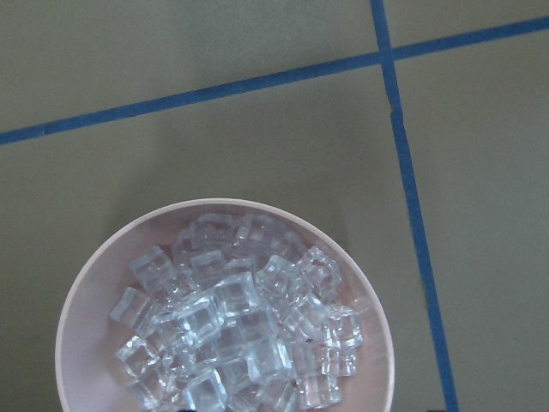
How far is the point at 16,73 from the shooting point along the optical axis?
0.334m

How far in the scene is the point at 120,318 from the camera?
0.922 ft

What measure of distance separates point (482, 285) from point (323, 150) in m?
0.167

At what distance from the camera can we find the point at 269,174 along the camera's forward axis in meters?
0.325

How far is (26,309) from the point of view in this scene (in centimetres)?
34.2

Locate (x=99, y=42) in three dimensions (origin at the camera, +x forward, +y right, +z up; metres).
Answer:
(0.329, -0.147, 0.135)

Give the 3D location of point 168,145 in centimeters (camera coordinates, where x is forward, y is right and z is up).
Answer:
(32.9, -8.9, 4.9)

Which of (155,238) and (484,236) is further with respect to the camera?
(484,236)

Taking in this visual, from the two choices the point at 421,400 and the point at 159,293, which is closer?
the point at 159,293

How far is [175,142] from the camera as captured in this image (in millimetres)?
328

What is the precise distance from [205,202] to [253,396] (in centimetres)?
14.6

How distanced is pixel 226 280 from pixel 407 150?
0.175m

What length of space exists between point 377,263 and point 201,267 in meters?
0.142

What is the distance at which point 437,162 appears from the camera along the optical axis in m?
0.317

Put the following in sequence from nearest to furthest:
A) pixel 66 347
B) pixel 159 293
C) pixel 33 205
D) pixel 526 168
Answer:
pixel 66 347 < pixel 159 293 < pixel 526 168 < pixel 33 205

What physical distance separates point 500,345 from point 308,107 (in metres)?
0.247

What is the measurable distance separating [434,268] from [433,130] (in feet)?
0.361

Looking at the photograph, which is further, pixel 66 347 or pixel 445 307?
pixel 445 307

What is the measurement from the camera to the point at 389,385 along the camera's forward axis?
8.88 inches

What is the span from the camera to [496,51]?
0.311 meters

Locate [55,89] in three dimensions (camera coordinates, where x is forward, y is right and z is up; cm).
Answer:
(33.3, -18.5, 9.7)

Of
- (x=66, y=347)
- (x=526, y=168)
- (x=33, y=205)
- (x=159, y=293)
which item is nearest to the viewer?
(x=66, y=347)

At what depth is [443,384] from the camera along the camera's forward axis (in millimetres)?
323
